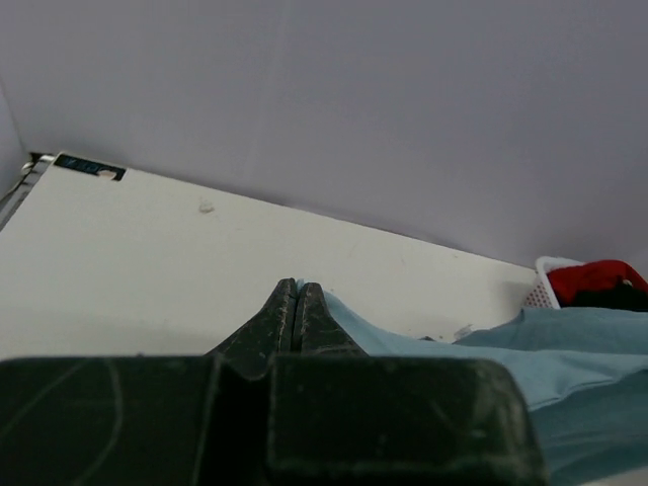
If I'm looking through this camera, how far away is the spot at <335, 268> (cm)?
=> 71.3
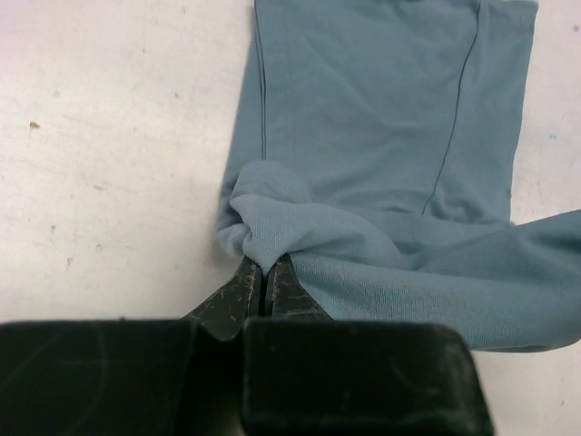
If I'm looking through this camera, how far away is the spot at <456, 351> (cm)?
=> 3.3
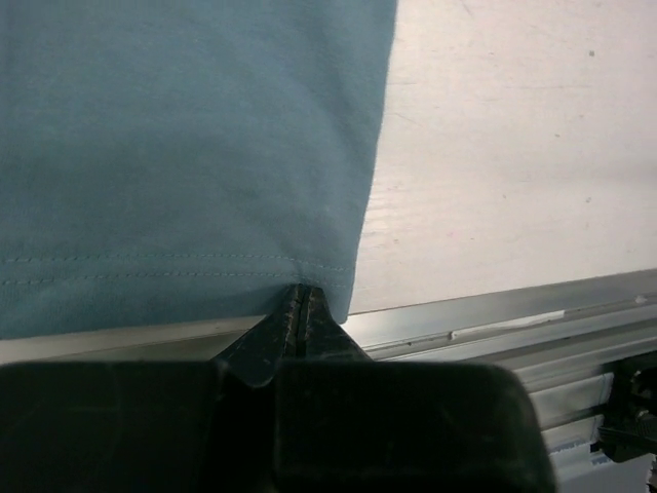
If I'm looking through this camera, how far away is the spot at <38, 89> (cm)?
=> 11.1
